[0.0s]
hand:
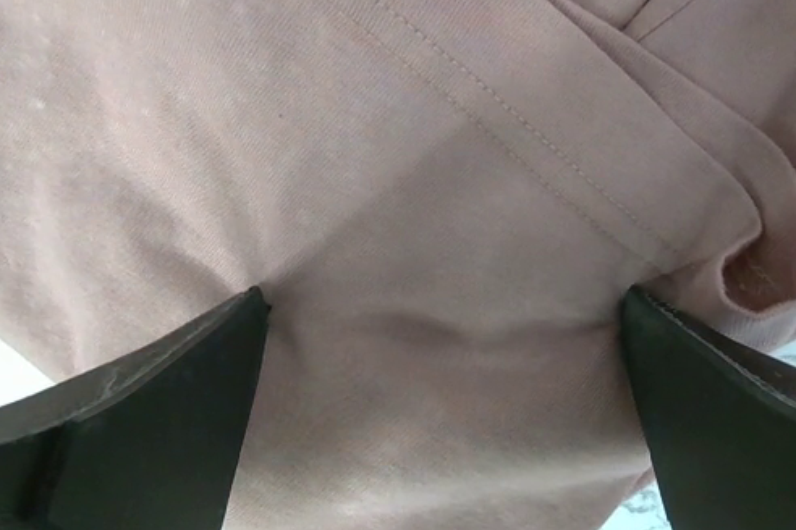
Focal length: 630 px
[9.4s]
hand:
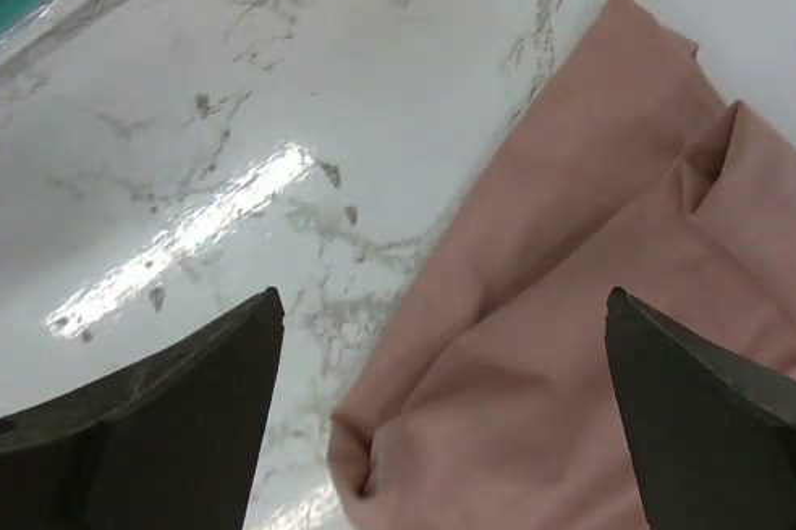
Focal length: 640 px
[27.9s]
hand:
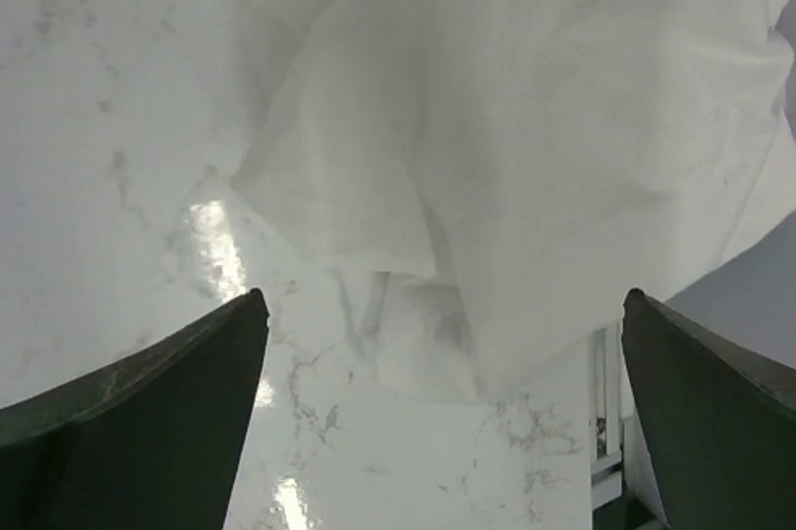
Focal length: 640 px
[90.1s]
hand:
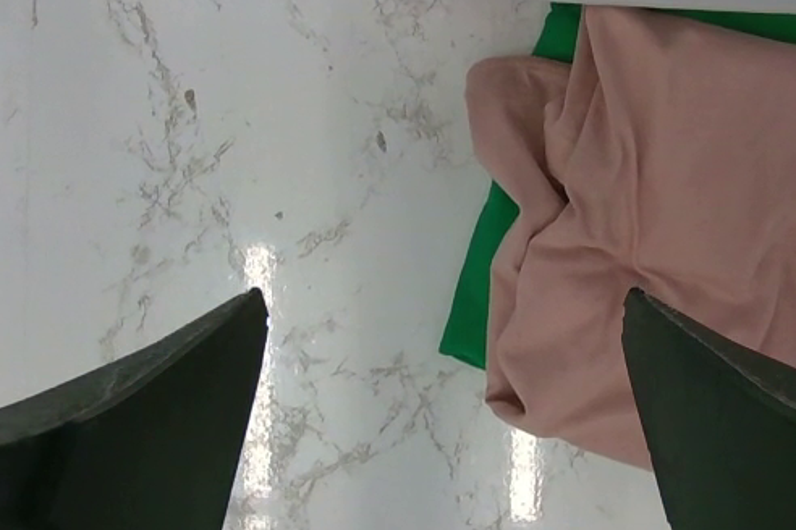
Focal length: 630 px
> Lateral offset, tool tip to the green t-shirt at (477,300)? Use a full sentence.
The lateral shift required before the jaws line up with the green t-shirt at (477,300) is 1.9 centimetres to the right.
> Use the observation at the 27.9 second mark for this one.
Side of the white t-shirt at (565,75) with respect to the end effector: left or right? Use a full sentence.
Relative to the gripper, the white t-shirt at (565,75) is on the right.
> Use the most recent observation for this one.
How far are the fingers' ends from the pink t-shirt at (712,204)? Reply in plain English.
Distance from the fingertips to the pink t-shirt at (712,204): 20.8 centimetres.
